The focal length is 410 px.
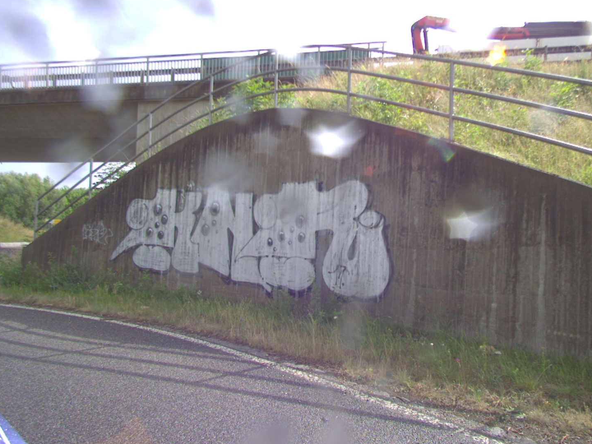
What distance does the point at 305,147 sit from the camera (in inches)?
291

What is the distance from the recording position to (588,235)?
4.43 metres

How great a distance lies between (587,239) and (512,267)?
0.88m

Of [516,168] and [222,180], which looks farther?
[222,180]

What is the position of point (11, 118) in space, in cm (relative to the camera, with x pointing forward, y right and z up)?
(1775, -1176, 417)

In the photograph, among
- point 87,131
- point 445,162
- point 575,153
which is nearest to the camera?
point 445,162

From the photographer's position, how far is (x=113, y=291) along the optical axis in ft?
29.4

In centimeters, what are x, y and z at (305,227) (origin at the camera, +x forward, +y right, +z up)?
(729, 18, -9)

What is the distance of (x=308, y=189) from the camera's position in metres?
7.34

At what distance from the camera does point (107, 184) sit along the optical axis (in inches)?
454

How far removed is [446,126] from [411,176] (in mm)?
1203

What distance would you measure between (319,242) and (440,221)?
7.21ft

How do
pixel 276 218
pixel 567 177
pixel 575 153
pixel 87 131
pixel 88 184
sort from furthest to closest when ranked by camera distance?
pixel 87 131
pixel 88 184
pixel 276 218
pixel 575 153
pixel 567 177

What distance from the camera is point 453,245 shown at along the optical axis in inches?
217

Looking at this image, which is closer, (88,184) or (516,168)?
(516,168)

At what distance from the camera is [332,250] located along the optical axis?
6911mm

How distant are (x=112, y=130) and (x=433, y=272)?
51.7 feet

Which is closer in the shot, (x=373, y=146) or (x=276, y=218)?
(x=373, y=146)

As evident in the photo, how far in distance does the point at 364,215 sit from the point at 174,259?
4.74 meters

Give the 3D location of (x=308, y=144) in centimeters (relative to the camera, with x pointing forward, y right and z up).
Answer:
(737, 23, 135)

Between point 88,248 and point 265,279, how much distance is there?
5309mm

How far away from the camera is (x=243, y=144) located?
27.5ft

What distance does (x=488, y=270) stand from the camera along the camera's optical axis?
203 inches
